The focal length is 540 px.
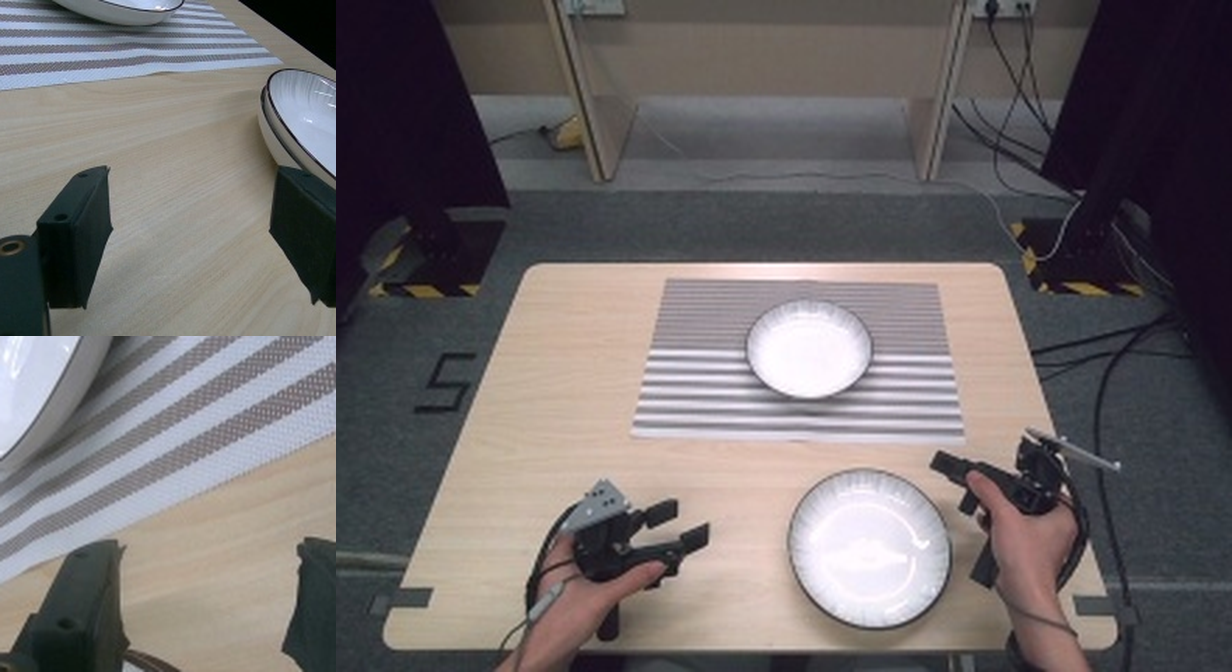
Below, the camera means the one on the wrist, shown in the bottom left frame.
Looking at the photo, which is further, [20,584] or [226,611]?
[20,584]

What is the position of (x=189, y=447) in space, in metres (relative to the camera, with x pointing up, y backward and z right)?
(0.023, -0.226, 0.009)

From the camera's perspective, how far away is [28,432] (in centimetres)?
26.2

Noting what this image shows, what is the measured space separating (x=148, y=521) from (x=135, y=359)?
0.091 metres

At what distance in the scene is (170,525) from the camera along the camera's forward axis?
221mm

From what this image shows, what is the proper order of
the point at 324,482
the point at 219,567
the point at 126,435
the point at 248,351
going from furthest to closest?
the point at 126,435 > the point at 248,351 > the point at 219,567 > the point at 324,482

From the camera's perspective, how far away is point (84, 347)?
250mm

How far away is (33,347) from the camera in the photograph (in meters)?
0.363

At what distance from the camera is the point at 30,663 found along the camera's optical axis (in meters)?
0.070

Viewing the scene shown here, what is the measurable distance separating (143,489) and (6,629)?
0.400ft

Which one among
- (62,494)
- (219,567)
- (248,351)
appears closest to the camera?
(219,567)

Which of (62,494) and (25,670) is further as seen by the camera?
(62,494)

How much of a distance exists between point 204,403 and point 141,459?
40 millimetres

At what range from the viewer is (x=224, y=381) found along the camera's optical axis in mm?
222

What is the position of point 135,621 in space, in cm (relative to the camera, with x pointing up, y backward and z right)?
(-4.9, -22.0, -1.3)

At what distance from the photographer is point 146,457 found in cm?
24.5

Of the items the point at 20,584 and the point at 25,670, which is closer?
the point at 25,670

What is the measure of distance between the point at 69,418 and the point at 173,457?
0.096 metres

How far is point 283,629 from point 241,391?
96mm

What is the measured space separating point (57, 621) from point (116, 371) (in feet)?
0.739

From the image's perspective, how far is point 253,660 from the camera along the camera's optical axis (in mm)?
174

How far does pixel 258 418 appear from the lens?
20.4 cm

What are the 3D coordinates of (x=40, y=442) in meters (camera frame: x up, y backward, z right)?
(0.031, -0.278, -0.066)
